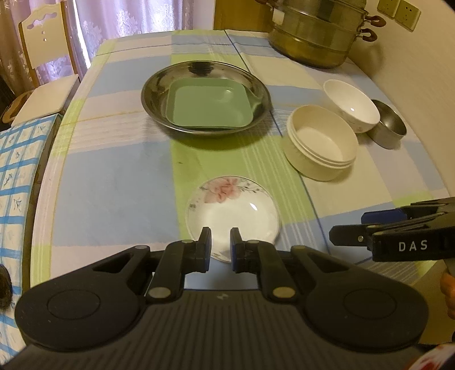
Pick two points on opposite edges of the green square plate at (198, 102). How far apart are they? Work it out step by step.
True size ≈ 14.5 cm
Edge pixels: (166, 102), (250, 103)
Apparent size = sqrt((250 - 166)^2 + (103 - 102)^2) = 84 px
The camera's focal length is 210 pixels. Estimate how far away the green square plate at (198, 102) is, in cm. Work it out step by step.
Distance from the camera = focal length * true size / apparent size = 210 * 14.5 / 84 = 36.2 cm
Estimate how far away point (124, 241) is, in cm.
22.3
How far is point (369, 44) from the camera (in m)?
0.50
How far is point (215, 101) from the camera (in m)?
0.36
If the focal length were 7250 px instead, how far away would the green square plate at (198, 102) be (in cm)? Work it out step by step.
Distance from the camera = focal length * true size / apparent size = 7250 * 14.5 / 84 = 1251.5 cm
